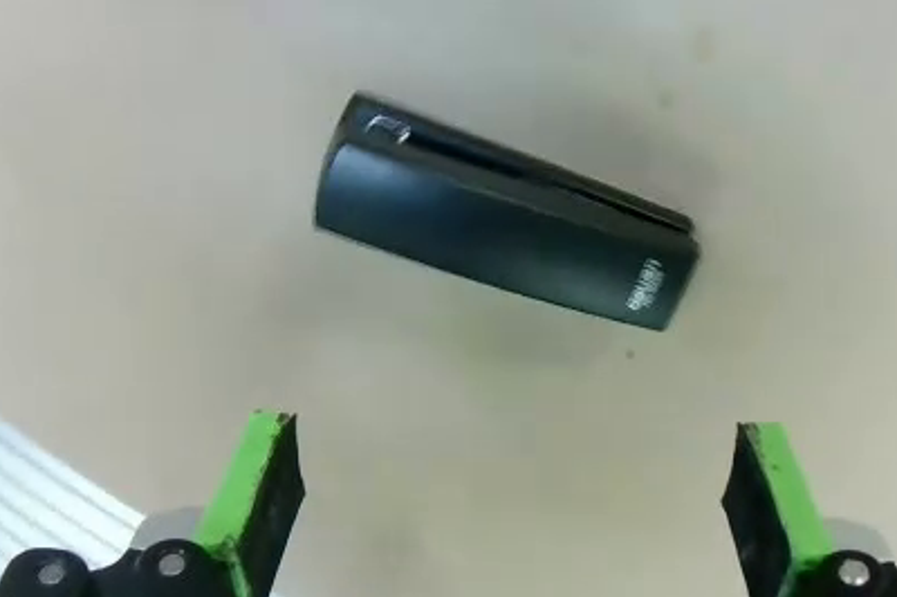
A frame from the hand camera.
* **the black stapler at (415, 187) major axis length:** 11.0 cm
